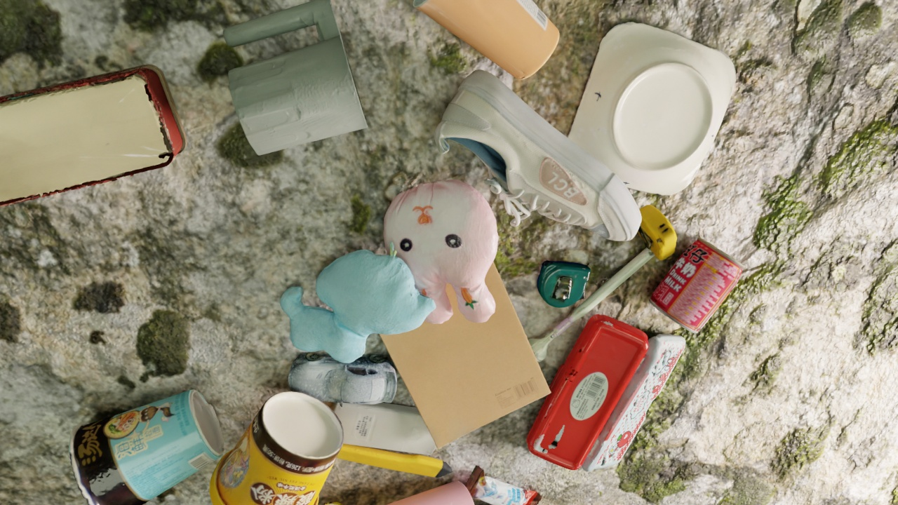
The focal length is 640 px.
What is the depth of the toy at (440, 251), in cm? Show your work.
Edge pixels: (440, 181), (440, 324)
Physical size: about 14.6 cm
Size in pixels = 324 - 181 = 143 px
Distance from the camera = focal length * physical size / size in pixels = 640 * 14.6 / 143 = 65.3 cm
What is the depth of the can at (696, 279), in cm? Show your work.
Edge pixels: (721, 250), (671, 319)
Physical size: about 9.7 cm
Size in pixels = sqrt((721 - 671)^2 + (319 - 250)^2) = 85 px
Distance from the camera = focal length * physical size / size in pixels = 640 * 9.7 / 85 = 73.0 cm
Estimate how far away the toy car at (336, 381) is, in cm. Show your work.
Edge pixels: (288, 377), (397, 380)
Physical size: about 12.3 cm
Size in pixels = sqrt((397 - 288)^2 + (380 - 377)^2) = 109 px
Distance from the camera = focal length * physical size / size in pixels = 640 * 12.3 / 109 = 72.2 cm
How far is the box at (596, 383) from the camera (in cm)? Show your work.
Edge pixels: (638, 329), (561, 466)
Physical size: about 19.2 cm
Size in pixels = sqrt((638 - 561)^2 + (466 - 329)^2) = 157 px
Distance from the camera = focal length * physical size / size in pixels = 640 * 19.2 / 157 = 78.3 cm
